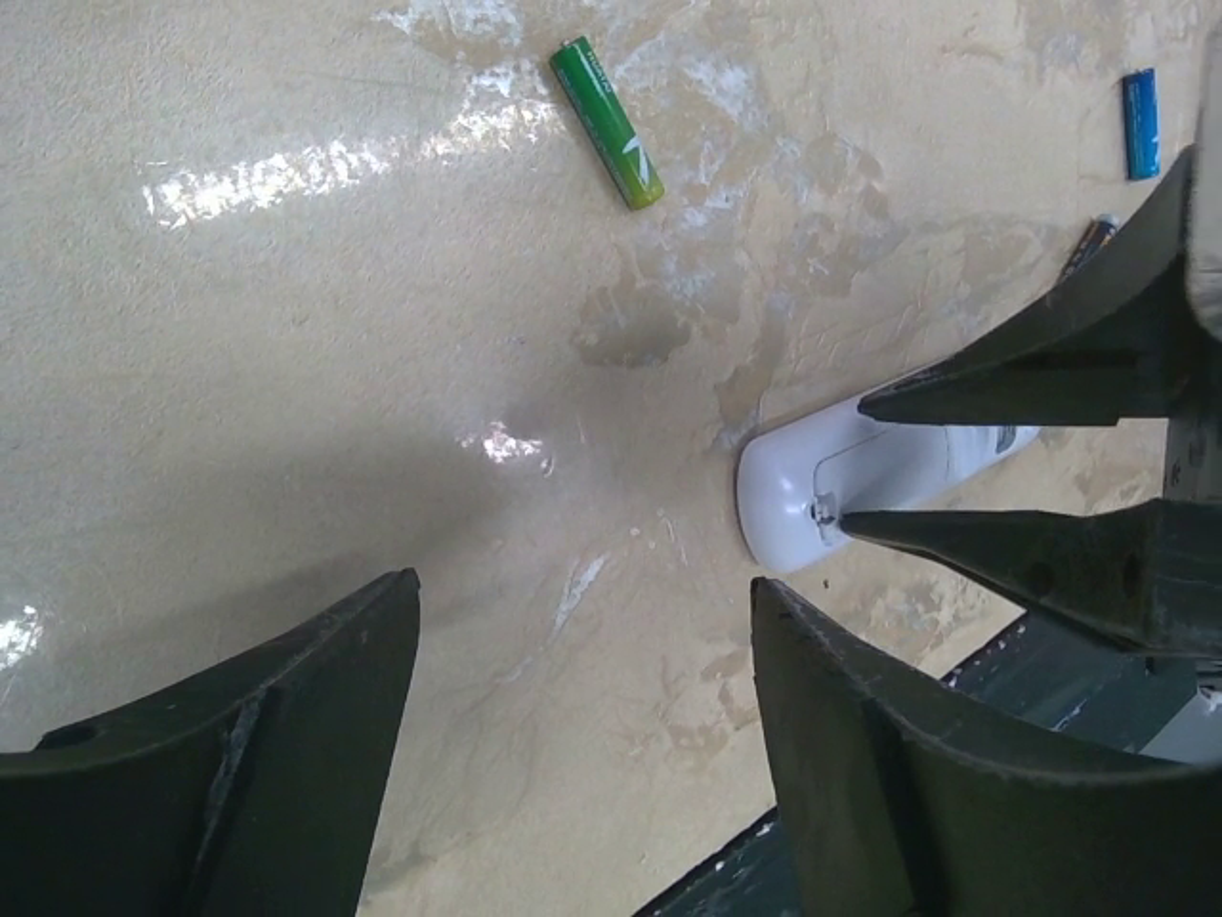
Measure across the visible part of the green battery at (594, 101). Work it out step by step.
Real span ~ 4.3 cm
Endpoints: (564, 44), (648, 205)
Span in the image = sqrt((648 - 564)**2 + (205 - 44)**2) = 182 px
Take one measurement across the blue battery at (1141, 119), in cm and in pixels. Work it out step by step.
Real span ~ 4.2 cm
Endpoints: (1139, 71), (1144, 178)
Span in the image = sqrt((1144 - 1139)**2 + (178 - 71)**2) = 107 px
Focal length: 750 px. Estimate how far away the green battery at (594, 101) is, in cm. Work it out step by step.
Depth = focal length * real span / span in the image = 750 * 4.3 / 182 = 17.7 cm
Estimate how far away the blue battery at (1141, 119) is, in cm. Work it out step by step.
Depth = focal length * real span / span in the image = 750 * 4.2 / 107 = 29.4 cm
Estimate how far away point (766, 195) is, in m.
0.225
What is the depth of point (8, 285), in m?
0.140
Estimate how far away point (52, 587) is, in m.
0.152
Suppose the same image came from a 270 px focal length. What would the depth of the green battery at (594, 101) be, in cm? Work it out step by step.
Depth = focal length * real span / span in the image = 270 * 4.3 / 182 = 6.4 cm
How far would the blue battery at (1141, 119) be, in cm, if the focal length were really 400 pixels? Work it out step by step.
Depth = focal length * real span / span in the image = 400 * 4.2 / 107 = 15.7 cm
